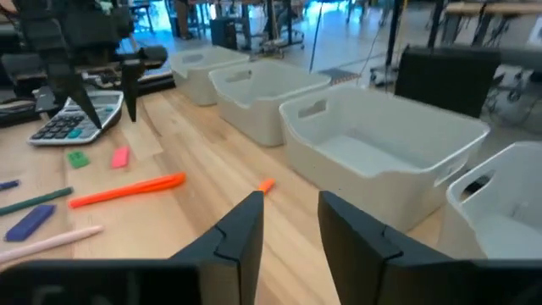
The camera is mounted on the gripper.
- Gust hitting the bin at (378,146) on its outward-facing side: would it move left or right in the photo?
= left
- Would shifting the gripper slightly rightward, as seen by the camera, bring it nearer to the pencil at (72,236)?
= no
